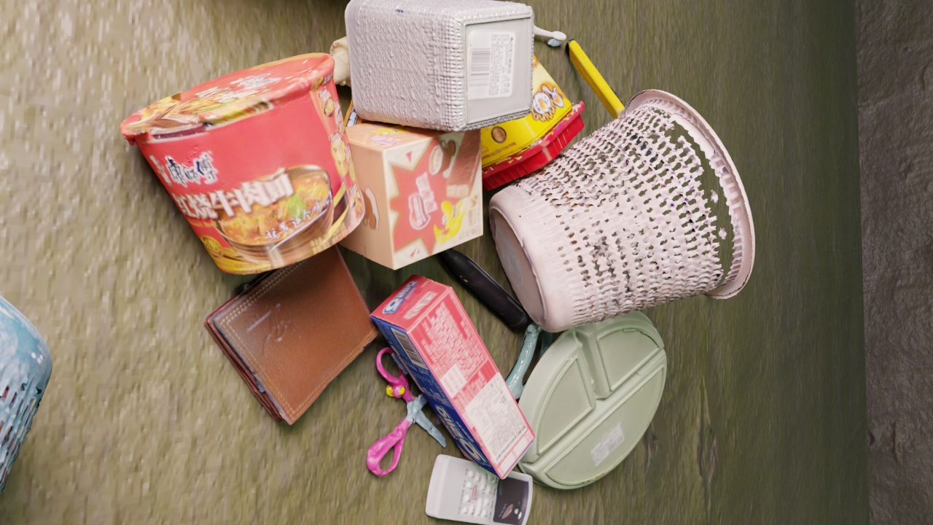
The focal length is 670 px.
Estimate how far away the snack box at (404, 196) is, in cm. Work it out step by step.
Endpoints: (397, 126), (397, 269)
Real size ≈ 11.2 cm
Apparent size = 269 - 126 = 143 px
Depth = focal length · real size / apparent size = 670 · 11.2 / 143 = 52.5 cm
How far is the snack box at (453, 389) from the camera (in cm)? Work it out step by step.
Endpoints: (400, 286), (516, 464)
Real size ≈ 18.9 cm
Apparent size = √((516 - 400)² + (464 - 286)²) = 212 px
Depth = focal length · real size / apparent size = 670 · 18.9 / 212 = 59.7 cm
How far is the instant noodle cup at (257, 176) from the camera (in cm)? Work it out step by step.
Endpoints: (120, 132), (333, 61)
Real size ≈ 14.9 cm
Apparent size = √((333 - 120)² + (132 - 61)²) = 225 px
Depth = focal length · real size / apparent size = 670 · 14.9 / 225 = 44.4 cm
